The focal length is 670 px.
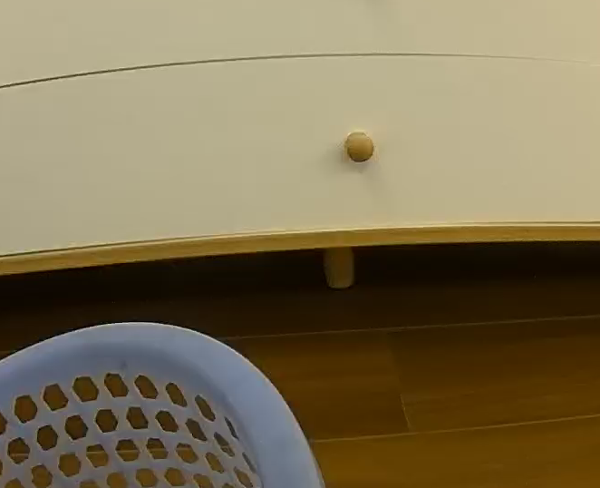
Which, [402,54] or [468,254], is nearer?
[402,54]

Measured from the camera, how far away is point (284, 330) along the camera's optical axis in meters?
0.623

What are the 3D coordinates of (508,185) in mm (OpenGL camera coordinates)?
(161, 48, -505)

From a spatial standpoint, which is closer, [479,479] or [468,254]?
[479,479]

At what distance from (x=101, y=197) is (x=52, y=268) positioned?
7.9 cm

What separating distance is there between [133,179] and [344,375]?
24.0 cm

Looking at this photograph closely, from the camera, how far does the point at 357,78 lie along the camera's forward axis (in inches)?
18.07

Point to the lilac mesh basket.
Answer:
(83, 434)

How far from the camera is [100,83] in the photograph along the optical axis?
44.7cm

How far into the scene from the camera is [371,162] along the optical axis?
1.610 ft

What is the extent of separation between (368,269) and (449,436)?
247mm

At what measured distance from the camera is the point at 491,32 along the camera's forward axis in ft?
1.462

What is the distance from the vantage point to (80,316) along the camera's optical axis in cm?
65.3

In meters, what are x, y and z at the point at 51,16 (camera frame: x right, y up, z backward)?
(-0.166, 0.160, -0.420)

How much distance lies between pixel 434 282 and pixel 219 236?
26.7cm

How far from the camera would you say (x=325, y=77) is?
0.458 m

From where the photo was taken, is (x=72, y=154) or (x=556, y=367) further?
(x=556, y=367)

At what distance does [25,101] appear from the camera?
1.470 feet
